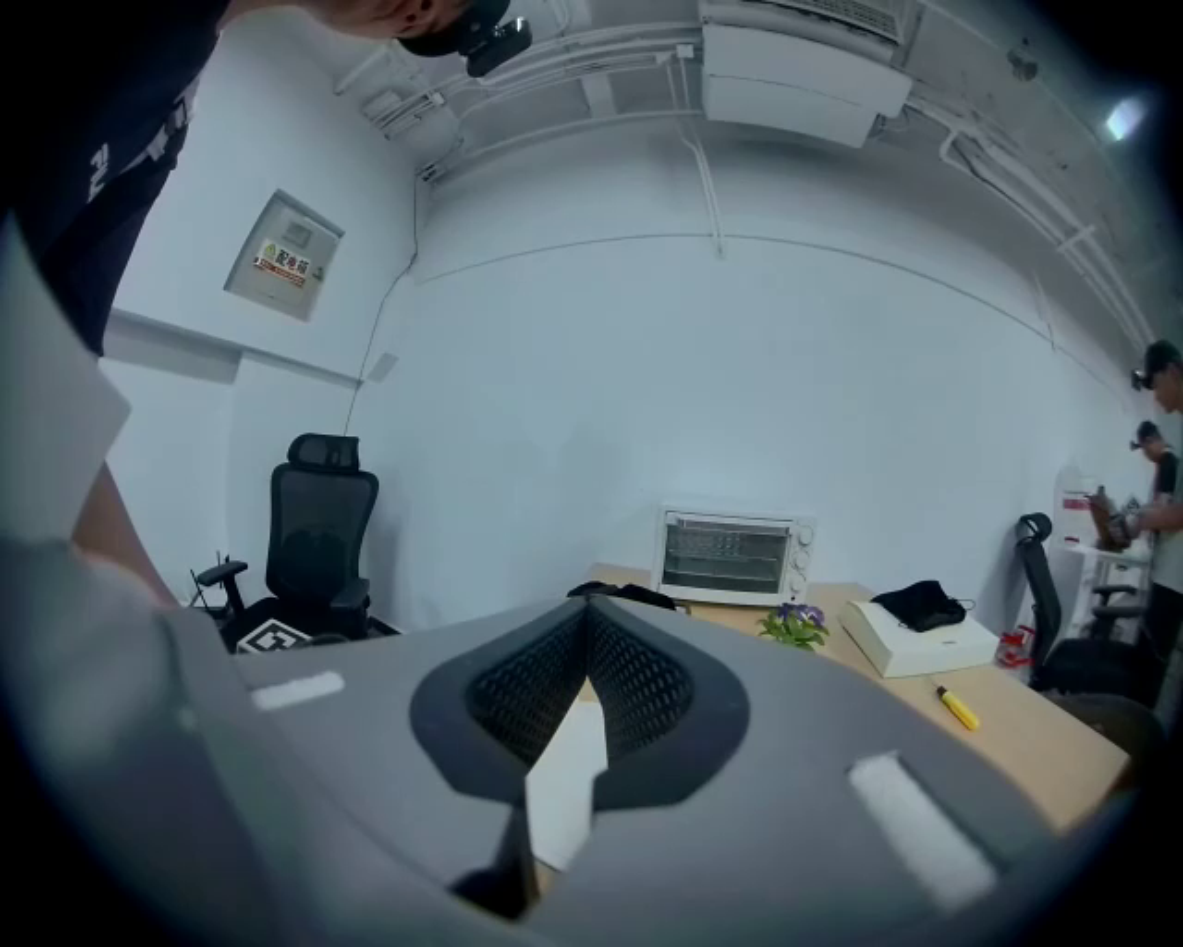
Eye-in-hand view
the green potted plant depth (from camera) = 34.5 cm
